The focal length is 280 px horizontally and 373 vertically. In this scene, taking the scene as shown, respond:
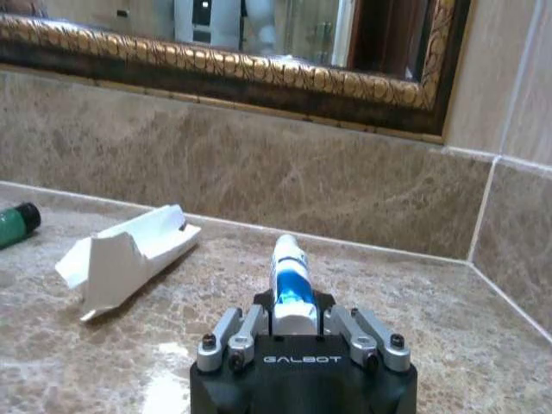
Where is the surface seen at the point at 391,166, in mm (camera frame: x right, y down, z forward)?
(160, -49, 395)

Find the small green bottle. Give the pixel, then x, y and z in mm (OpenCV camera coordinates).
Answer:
(15, 223), at (-274, 8, 292)

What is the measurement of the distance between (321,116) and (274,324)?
27.0 cm

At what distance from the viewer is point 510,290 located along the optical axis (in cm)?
34.0

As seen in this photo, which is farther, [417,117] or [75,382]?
[417,117]

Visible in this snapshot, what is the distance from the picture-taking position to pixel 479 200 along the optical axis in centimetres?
39.8

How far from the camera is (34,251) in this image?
0.288m

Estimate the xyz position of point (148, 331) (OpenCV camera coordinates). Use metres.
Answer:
(-0.102, 0.070, 0.221)

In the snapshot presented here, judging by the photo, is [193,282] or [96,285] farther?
[193,282]

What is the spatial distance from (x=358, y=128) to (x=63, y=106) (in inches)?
16.52

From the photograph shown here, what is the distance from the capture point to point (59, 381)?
17.6cm

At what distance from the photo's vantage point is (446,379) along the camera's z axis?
22.4 cm

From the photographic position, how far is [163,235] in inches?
12.89

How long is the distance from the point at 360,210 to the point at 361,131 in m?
0.084

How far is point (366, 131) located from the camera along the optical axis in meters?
0.389

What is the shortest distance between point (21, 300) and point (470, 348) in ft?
1.291

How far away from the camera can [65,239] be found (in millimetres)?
316

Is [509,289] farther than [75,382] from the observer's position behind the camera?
Yes

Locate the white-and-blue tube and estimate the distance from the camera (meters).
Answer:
[290,274], 0.203 meters
